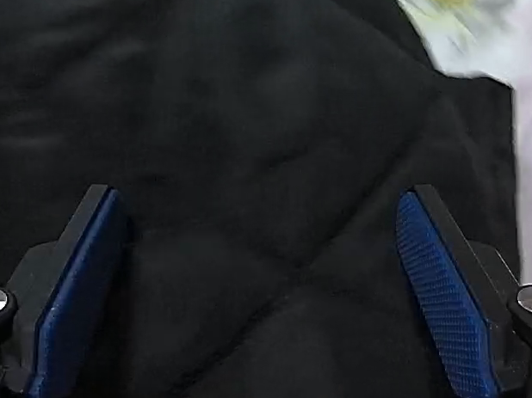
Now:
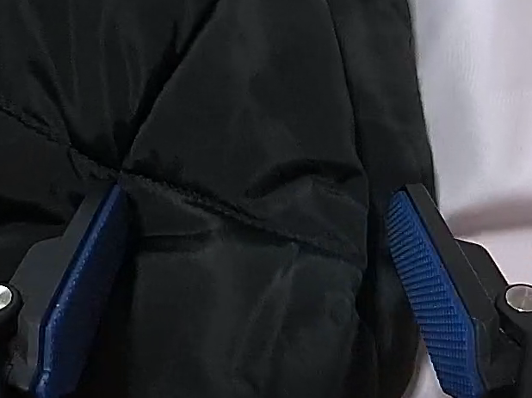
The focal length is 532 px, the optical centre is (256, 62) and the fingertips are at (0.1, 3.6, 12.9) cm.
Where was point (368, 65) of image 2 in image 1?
[494, 229]
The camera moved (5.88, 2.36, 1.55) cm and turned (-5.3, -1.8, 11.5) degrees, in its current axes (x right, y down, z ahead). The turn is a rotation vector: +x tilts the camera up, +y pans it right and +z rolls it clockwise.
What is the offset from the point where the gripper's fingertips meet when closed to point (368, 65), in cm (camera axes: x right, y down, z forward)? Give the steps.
Same point in image 1: (494, 229)
Lens distortion: too large to triangulate
Estimated depth ≈ 13.7 cm
Right of the camera = (x - centre x) · depth / focal length = (368 - 256) · 13.7 / 532 = 2.9 cm
Down from the camera = (y - centre y) · depth / focal length = (65 - 62) · 13.7 / 532 = 0.1 cm
From the fingertips = (right, down, depth) - fingertips = (2.9, 0.1, 13.7) - (0.1, 3.6, 12.9) = (2.8, -3.5, 0.8) cm
Between the fingers? no
